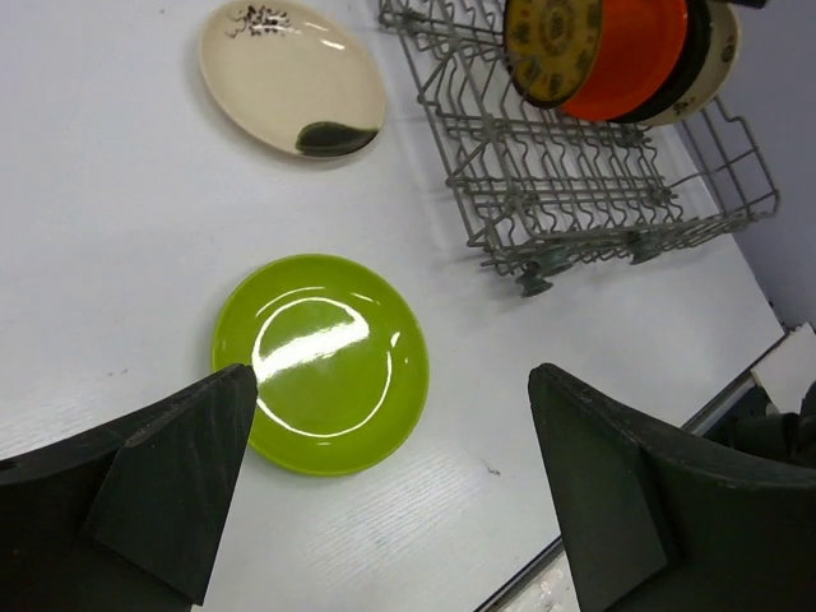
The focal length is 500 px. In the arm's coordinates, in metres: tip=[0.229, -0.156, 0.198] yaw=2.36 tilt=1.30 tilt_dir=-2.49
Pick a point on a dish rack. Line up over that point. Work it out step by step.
Dish rack: pixel (556, 191)
Spot straight below the gripper: (265, 440)
Offset right in the picture ≈ 0.266 m
Offset up in the picture ≈ 0.264 m
Picture right, in the arm's axes = (cos(yaw), sin(yaw)) = (cos(2.36), sin(2.36)) = (-0.710, 0.704)
Picture up, in the arm's axes = (-sin(yaw), cos(yaw)) = (-0.704, -0.710)
Move = offset right × picture right + offset up × picture up = 0.266 × (-0.710, 0.704) + 0.264 × (-0.704, -0.710) = (-0.375, 0.000) m
Goal = tip + move = (0.229, -0.156) + (-0.375, 0.000) = (-0.146, -0.156) m
Distance to move = √((-0.375)² + 0.000²) = 0.375 m
Lined up to begin with (within 0.02 m)? 0.375 ≥ 0.02, so no
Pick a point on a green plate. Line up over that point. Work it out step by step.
Green plate: pixel (329, 338)
Spot straight below the gripper: (265, 440)
Offset right in the picture ≈ 0.038 m
Offset up in the picture ≈ 0.073 m
Picture right, in the arm's axes = (cos(yaw), sin(yaw)) = (cos(2.36), sin(2.36)) = (-0.710, 0.704)
Picture up, in the arm's axes = (-sin(yaw), cos(yaw)) = (-0.704, -0.710)
Move = offset right × picture right + offset up × picture up = 0.038 × (-0.710, 0.704) + 0.073 × (-0.704, -0.710) = (-0.078, -0.025) m
Goal = tip + move = (0.229, -0.156) + (-0.078, -0.025) = (0.151, -0.181) m
Distance to move = √((-0.078)² + (-0.025)²) = 0.082 m
Lined up to begin with (within 0.02 m)? 0.082 ≥ 0.02, so no
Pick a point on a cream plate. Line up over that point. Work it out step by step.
Cream plate: pixel (284, 70)
Spot straight below the gripper: (265, 440)
Offset right in the picture ≈ -0.016 m, ignoring height (the point only appears right of the landing spot because of the viewpoint)
Offset up in the picture ≈ 0.293 m
Picture right, in the arm's axes = (cos(yaw), sin(yaw)) = (cos(2.36), sin(2.36)) = (-0.710, 0.704)
Picture up, in the arm's axes = (-sin(yaw), cos(yaw)) = (-0.704, -0.710)
Move = offset right × picture right + offset up × picture up = -0.016 × (-0.710, 0.704) + 0.293 × (-0.704, -0.710) = (-0.195, -0.219) m
Goal = tip + move = (0.229, -0.156) + (-0.195, -0.219) = (0.034, -0.375) m
Distance to move = √((-0.195)² + (-0.219)²) = 0.293 m
Lined up to begin with (within 0.02 m)? 0.293 ≥ 0.02, so no
